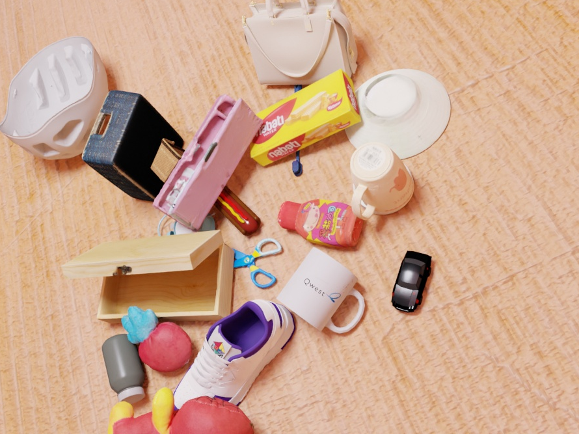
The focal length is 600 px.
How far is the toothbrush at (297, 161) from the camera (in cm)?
107.5
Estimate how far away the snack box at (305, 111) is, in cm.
103.5
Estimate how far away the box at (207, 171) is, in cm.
101.3
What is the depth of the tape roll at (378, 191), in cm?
96.0
